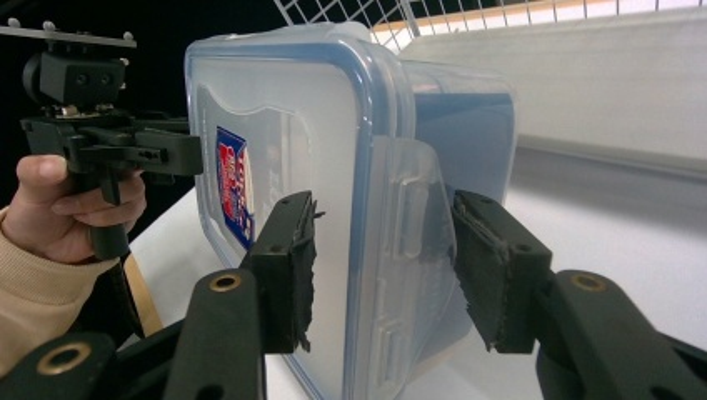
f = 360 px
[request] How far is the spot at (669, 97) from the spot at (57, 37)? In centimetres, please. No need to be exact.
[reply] 40
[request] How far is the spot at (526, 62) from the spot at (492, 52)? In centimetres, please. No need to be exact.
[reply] 5
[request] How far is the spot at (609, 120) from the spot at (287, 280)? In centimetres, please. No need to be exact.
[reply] 26
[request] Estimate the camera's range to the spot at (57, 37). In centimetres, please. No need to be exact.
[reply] 24
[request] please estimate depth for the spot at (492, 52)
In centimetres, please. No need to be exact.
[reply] 36
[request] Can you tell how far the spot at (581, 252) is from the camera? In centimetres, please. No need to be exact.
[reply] 20
